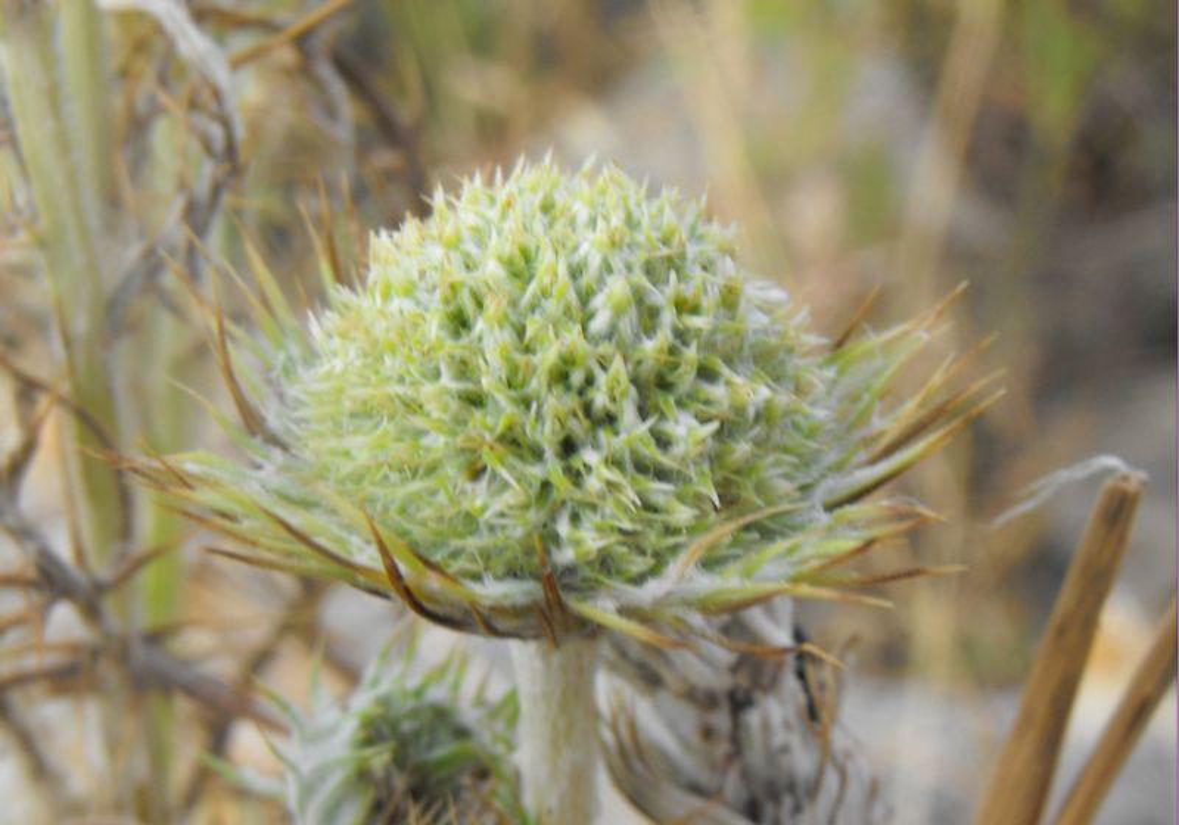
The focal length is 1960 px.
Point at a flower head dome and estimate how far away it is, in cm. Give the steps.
Position in the image: (560, 420)
Edges: (154, 467), (973, 414)
Size in the image = √((973 - 154)² + (467 - 414)²) = 821 px
Actual size ≈ 6.0 cm
Depth = focal length · actual size / size in the image = 1960 · 6.0 / 821 = 14.3 cm
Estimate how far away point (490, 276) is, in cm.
14.3
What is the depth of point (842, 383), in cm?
15.8
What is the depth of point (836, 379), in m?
0.158
